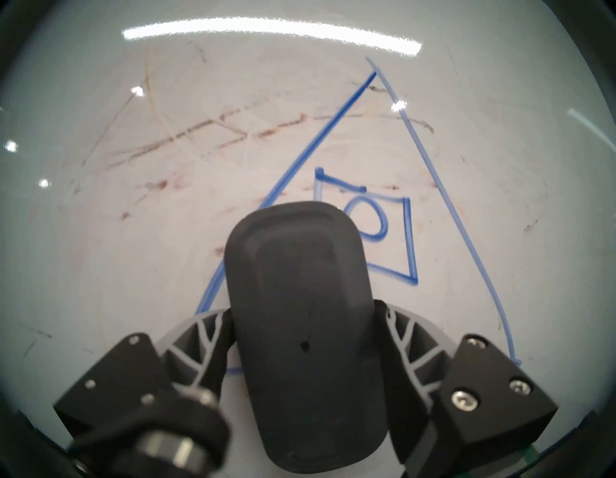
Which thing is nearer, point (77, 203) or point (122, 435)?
point (122, 435)

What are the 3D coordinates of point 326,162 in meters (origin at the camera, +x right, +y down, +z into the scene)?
(0.012, -0.042, 0.129)

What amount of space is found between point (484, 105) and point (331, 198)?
0.474ft

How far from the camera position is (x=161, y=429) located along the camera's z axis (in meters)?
0.039

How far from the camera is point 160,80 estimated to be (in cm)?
12.2

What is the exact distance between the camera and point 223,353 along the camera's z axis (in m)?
0.081

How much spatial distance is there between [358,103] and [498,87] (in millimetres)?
134

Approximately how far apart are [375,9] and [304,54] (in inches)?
3.21

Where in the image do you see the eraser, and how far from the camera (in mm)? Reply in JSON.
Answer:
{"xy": [301, 317], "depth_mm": 92}

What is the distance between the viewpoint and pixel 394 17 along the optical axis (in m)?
0.150

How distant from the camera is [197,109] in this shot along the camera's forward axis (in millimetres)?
123

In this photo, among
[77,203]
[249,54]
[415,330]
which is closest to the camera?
[415,330]

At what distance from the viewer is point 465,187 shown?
139mm

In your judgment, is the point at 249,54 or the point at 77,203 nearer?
the point at 77,203

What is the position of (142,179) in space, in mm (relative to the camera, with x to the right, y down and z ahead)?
(-87, -30, 115)

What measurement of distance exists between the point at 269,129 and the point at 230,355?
120 mm

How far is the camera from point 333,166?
129 mm

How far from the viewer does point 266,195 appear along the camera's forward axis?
0.122 meters
